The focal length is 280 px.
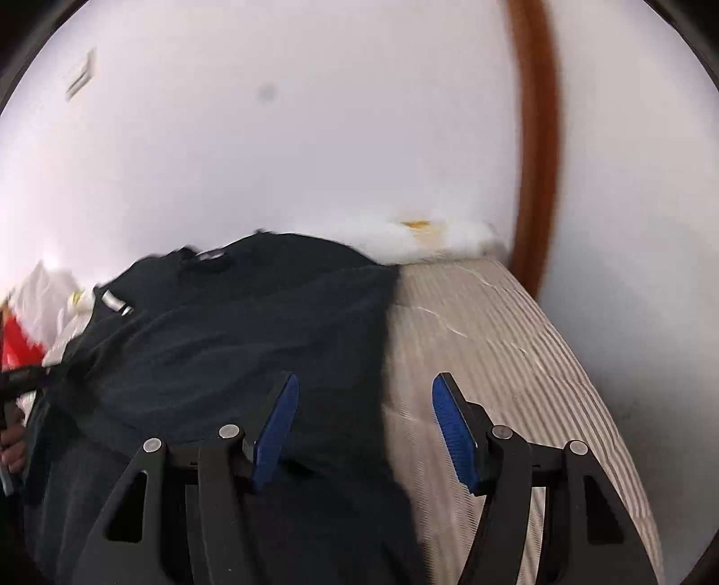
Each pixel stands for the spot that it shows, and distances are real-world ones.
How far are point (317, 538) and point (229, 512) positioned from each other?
0.13 metres

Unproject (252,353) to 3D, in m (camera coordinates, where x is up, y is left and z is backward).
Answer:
(-0.045, 0.109, -0.260)

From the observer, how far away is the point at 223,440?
0.07 metres

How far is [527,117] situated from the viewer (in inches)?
11.75

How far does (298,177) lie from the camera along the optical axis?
0.38 metres

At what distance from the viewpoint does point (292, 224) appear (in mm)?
422

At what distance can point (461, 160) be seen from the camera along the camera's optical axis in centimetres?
37.6

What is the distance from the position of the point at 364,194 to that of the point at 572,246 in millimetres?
344

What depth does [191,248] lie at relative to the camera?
1.369 feet

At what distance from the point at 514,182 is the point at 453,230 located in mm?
162

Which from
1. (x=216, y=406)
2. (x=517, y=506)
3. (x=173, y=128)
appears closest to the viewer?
(x=517, y=506)

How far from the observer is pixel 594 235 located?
279 mm

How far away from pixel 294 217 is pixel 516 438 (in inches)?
16.65

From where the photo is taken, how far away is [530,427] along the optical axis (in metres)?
0.18

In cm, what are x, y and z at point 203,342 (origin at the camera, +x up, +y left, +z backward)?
(-3.8, 18.0, -27.7)

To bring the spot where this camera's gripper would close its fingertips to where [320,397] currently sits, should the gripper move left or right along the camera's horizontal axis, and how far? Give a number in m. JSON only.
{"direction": "left", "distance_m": 0.035}

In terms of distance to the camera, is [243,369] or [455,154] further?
[455,154]

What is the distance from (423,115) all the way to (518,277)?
343 mm

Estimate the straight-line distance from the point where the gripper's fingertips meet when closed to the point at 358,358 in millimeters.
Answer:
114

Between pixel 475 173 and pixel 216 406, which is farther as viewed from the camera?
pixel 475 173

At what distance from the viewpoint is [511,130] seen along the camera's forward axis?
33.7 cm

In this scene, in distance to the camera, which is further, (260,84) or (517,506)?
(260,84)

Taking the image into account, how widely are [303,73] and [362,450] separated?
444mm

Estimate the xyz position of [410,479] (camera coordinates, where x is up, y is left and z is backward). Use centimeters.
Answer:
(-12.4, -3.6, -17.2)

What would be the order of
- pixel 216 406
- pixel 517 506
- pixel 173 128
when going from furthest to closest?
1. pixel 173 128
2. pixel 216 406
3. pixel 517 506

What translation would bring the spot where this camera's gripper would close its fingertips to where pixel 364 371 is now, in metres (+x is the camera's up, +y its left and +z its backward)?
(-0.016, -0.001, -0.103)

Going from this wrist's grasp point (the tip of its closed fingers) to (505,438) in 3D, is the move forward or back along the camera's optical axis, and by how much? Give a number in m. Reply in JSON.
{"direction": "back", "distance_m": 0.060}
